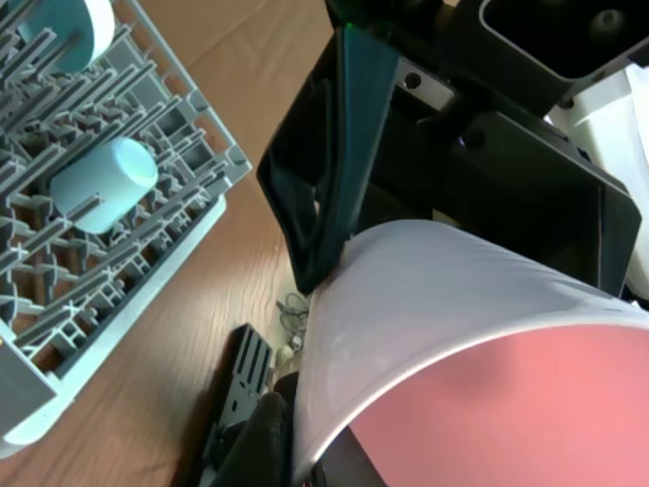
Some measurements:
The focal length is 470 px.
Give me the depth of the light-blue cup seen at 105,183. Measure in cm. Roughly 43.3 cm
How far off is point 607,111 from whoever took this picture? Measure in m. Roughly 0.249 m
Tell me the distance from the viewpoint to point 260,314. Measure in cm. Roughly 74.2 cm
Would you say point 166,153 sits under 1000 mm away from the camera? Yes
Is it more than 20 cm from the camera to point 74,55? Yes
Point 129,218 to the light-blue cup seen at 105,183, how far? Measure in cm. Roughly 11.5 cm
